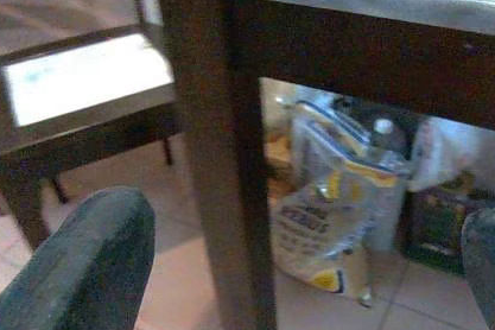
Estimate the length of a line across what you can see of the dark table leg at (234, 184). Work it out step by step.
Actual size: about 7.9 cm
Endpoints: (196, 191), (265, 180)
Apparent size = sqrt((265 - 196)^2 + (191 - 180)^2) = 70 px
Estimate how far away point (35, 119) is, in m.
0.756
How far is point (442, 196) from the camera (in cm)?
92.8
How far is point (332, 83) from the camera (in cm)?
37.9
